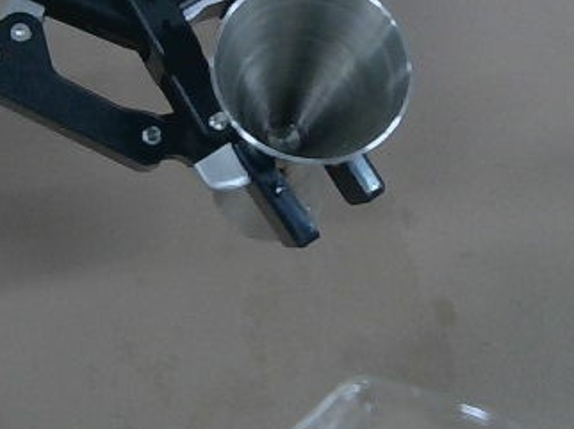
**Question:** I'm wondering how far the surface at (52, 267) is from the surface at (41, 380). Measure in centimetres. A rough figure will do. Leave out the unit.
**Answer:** 5

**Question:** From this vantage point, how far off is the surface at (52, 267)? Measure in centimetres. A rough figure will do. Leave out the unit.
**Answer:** 40

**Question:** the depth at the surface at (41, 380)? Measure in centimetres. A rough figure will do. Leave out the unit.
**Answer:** 38

